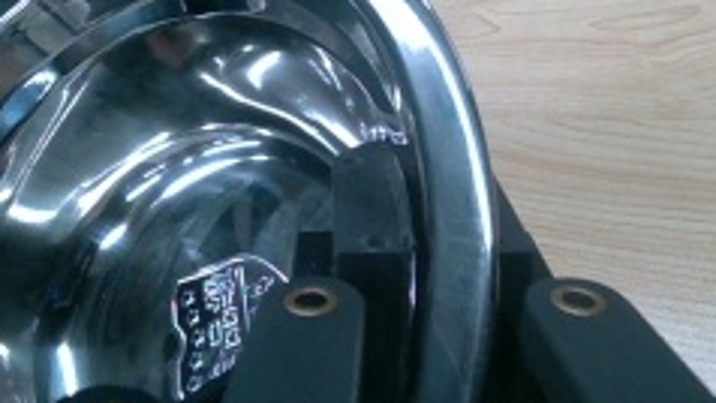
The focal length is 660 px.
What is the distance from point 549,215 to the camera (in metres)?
0.209

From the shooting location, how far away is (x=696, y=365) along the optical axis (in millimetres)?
166

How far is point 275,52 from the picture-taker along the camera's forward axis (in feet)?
0.451

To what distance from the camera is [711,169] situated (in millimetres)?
194

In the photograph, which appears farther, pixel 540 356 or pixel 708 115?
pixel 708 115

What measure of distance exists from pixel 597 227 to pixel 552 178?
2.4cm

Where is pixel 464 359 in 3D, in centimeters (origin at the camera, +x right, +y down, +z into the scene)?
(1.1, 1.7, 7.0)

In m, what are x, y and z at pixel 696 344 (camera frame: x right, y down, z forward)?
(0.086, 0.036, 0.169)

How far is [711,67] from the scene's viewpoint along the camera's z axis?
0.213m

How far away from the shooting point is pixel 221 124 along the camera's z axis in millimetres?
155

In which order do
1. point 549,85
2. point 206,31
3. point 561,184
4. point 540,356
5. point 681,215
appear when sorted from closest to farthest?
1. point 540,356
2. point 206,31
3. point 681,215
4. point 561,184
5. point 549,85

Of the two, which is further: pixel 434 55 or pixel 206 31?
pixel 206 31

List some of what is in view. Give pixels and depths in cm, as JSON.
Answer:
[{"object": "bowl", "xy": [145, 236], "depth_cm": 15.8}]

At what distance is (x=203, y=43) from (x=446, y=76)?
0.082 metres

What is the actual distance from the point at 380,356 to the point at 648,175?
15.4cm

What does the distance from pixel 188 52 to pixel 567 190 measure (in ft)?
0.417

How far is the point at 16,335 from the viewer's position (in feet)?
0.501

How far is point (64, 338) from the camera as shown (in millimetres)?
156
